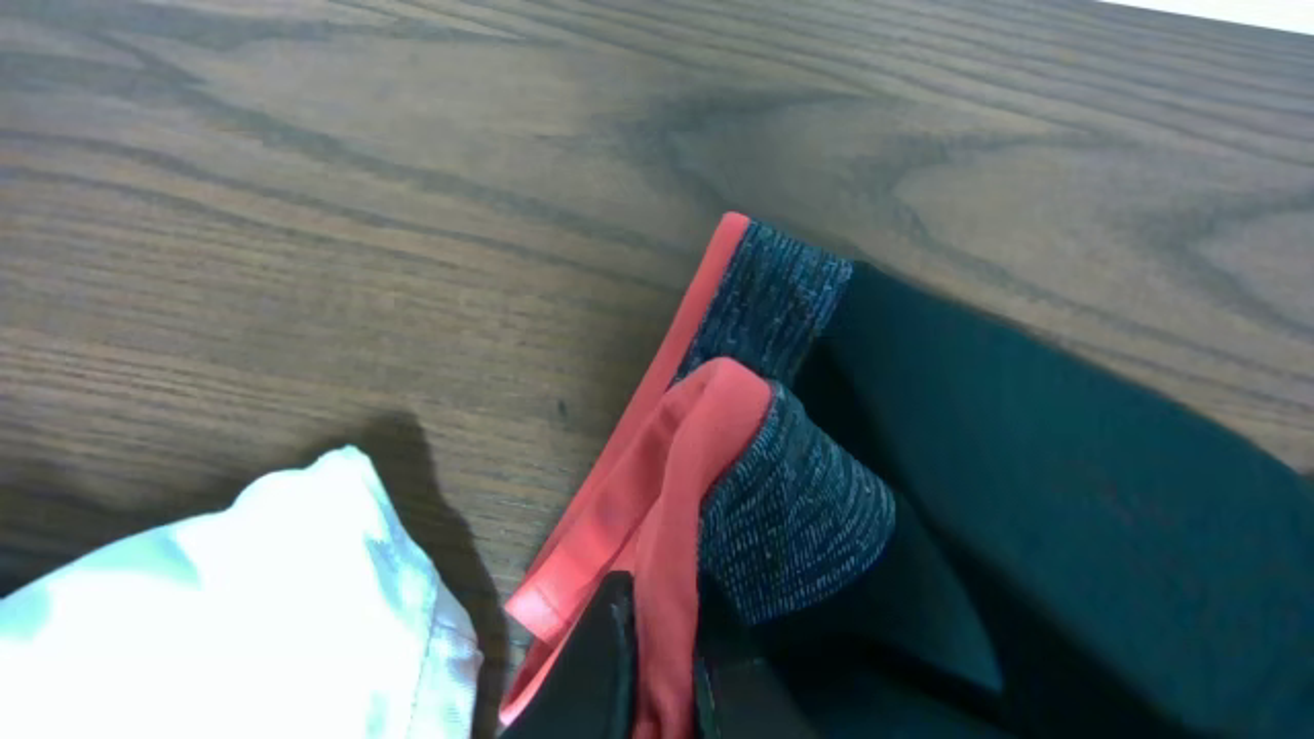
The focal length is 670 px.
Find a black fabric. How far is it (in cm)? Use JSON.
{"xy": [1119, 524], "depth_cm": 21.7}
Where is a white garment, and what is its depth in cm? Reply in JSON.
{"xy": [257, 623], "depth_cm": 16.6}
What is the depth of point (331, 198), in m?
0.239
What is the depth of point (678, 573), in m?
0.083
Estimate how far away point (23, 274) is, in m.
0.229
